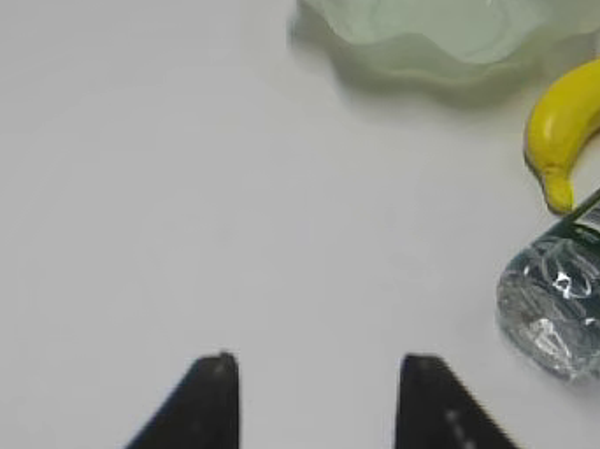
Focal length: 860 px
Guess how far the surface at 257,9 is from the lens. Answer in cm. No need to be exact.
59 cm from the camera.
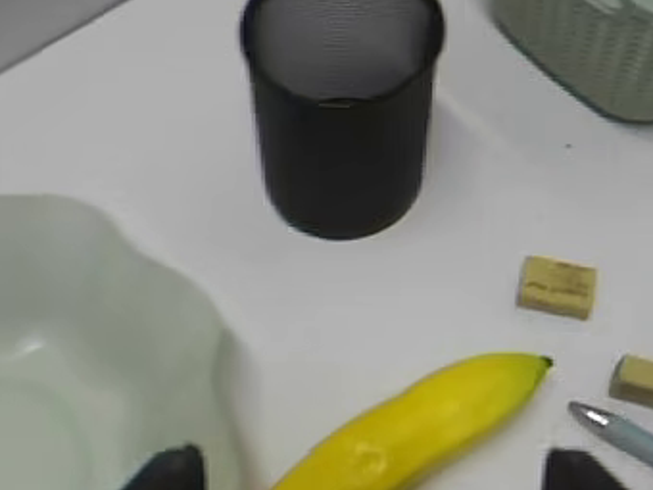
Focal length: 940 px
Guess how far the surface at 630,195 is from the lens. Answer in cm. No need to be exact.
45 cm from the camera.
